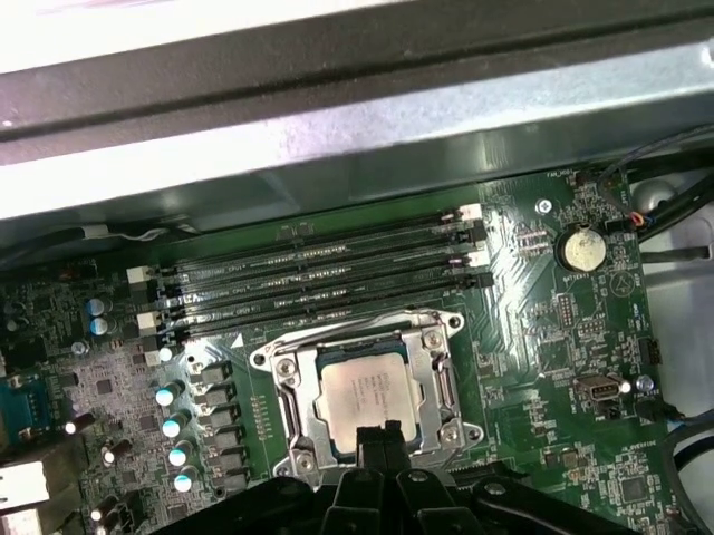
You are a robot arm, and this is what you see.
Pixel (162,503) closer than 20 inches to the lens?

Yes.

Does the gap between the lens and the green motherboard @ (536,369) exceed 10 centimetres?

Yes.

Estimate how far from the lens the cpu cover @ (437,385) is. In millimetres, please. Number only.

206

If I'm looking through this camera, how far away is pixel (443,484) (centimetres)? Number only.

10.8

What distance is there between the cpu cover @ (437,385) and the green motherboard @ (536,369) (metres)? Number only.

0.050

